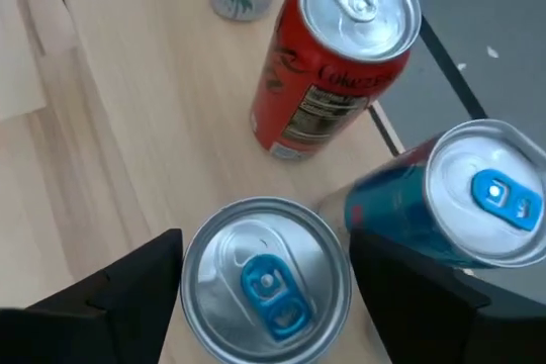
The remaining forward travel before the fingers are even with the blue-topped can at pixel [462, 200] is 7 millimetres.
The gripper is lined up with the blue-topped can at pixel [462, 200] once it moves 66 millimetres to the right and 11 millimetres up.
The remaining forward travel before the fingers are even with the red can at pixel [344, 39] is 53 millimetres.
Relative to the end effector, the red can at pixel [344, 39] falls on the right.
